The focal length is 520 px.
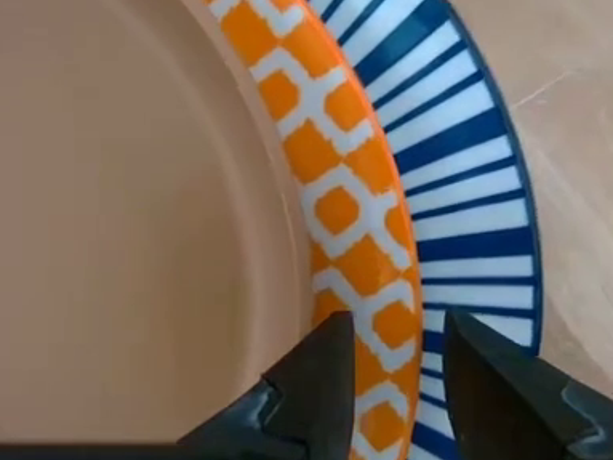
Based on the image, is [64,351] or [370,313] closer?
[370,313]

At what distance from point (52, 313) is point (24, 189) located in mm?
31

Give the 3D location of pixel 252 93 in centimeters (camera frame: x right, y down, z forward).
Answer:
(-1.1, -2.9, 11.5)

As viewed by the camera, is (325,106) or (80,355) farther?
(80,355)

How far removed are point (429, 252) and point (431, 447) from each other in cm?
4.6

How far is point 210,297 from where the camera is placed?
0.415 ft

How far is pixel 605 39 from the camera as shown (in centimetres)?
13.5

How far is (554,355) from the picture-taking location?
142 mm

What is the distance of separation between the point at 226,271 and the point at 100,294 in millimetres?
33

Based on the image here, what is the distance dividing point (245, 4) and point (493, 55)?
6.7 cm

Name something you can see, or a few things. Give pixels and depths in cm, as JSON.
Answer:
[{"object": "orange-red patterned plate", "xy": [356, 231], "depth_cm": 11.3}]

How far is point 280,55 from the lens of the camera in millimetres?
112

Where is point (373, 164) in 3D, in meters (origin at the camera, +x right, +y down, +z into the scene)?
(0.014, -0.014, 0.109)

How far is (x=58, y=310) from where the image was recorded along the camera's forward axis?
133mm

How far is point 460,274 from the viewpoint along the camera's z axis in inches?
4.77

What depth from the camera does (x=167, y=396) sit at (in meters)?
0.131

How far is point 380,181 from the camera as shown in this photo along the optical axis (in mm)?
109
